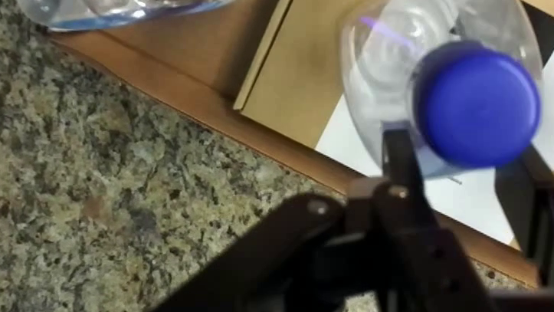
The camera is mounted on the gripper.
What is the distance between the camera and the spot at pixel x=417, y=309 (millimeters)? Approximately 86mm
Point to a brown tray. x=195, y=86
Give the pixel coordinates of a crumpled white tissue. Not visible
